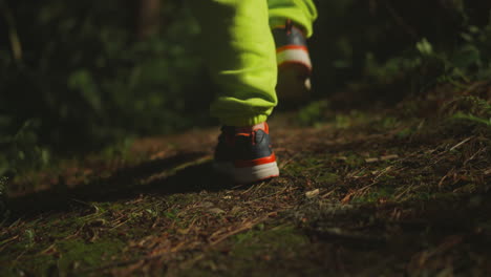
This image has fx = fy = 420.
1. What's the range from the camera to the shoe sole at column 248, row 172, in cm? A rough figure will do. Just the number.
56
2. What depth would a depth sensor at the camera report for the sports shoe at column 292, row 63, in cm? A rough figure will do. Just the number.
66
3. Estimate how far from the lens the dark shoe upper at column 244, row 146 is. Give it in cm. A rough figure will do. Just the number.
57
